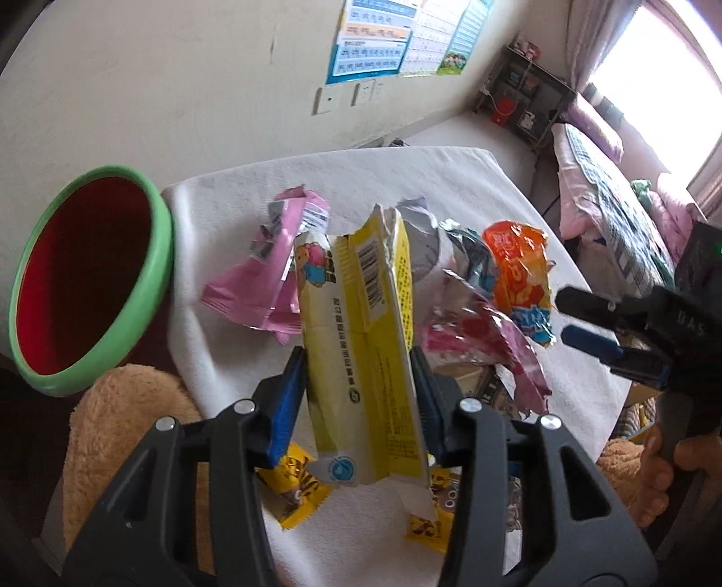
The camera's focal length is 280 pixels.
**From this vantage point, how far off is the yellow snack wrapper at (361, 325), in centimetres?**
11.3 cm.

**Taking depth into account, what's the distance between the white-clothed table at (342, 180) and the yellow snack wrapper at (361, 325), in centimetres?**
23.5 cm or so.

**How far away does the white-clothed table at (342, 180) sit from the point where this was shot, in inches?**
The camera is 11.9 in from the white-clothed table at (342, 180).

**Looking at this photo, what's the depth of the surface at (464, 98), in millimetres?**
1512 mm, roughly.

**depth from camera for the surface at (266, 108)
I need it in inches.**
I'd estimate 19.7 in.

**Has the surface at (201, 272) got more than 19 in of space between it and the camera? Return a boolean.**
False

